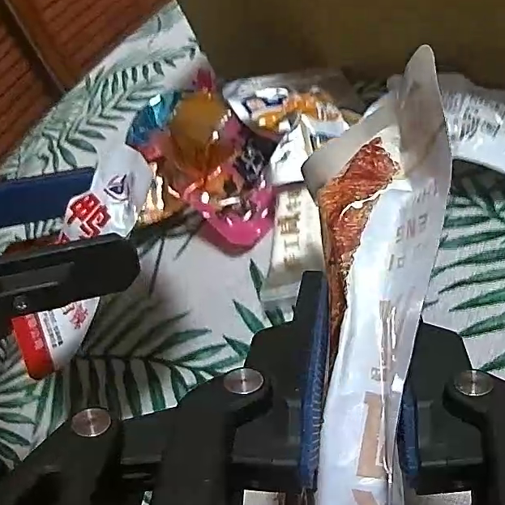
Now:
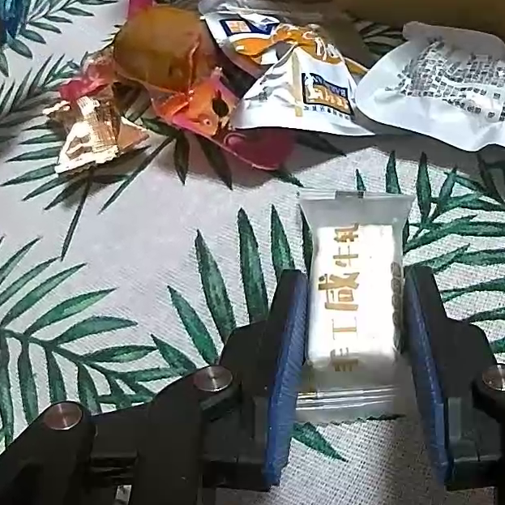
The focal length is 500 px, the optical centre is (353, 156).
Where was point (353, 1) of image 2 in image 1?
[346, 60]
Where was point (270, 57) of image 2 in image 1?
[284, 126]
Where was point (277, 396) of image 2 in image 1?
on the gripper
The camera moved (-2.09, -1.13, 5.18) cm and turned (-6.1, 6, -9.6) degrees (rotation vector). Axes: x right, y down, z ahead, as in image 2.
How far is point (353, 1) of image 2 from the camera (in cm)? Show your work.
Match in image 1: (346, 60)
Lens distortion: too large to triangulate
Depth by eye ≈ 21.4 cm
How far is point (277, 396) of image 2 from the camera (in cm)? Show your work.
Match in image 1: it moves with the camera, so can't triangulate
Depth by eye ≈ 7.5 cm
